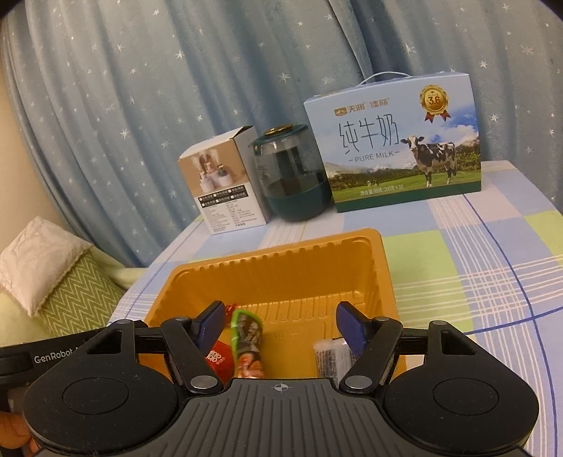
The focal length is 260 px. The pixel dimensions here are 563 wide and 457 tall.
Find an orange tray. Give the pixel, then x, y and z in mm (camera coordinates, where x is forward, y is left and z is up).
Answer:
(282, 267), at (303, -1, -28)

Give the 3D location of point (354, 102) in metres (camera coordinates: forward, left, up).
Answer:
(0.348, -0.112, 0.214)

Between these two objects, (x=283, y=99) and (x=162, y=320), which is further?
(x=283, y=99)

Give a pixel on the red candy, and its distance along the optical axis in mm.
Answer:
(219, 359), 250 mm

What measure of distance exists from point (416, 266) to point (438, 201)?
16.5 centimetres

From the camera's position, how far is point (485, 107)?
0.402 m

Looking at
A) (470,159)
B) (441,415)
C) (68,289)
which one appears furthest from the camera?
(68,289)

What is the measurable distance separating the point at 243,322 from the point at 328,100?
33.5cm

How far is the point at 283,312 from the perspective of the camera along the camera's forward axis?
1.018 ft

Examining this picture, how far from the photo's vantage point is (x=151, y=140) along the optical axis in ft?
2.415

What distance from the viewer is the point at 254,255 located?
1.017ft

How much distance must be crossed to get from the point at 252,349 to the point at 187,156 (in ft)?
1.296

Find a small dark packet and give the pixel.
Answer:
(329, 359)

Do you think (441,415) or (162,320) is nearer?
(441,415)

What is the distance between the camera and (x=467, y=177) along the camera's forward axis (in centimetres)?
35.4

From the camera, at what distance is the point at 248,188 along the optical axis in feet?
1.610

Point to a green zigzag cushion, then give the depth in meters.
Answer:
[70,292], 0.805 meters

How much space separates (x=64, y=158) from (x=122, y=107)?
53.7 cm

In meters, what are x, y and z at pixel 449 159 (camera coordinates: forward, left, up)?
(0.349, -0.274, 0.137)

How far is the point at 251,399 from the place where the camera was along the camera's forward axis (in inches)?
2.02

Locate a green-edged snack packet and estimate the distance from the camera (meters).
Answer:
(248, 339), 0.247 meters

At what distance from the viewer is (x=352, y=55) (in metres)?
0.418
